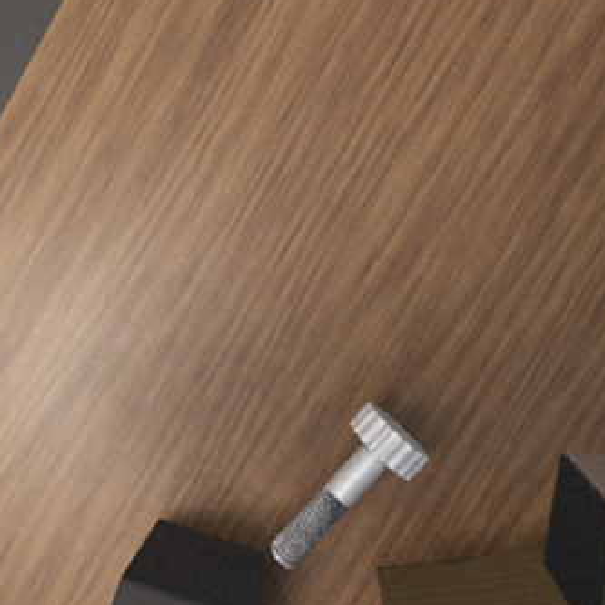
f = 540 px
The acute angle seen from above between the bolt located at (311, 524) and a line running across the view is 48 degrees.
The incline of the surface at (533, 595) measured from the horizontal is 90 degrees.
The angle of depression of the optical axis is 87 degrees.
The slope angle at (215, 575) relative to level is 90 degrees.
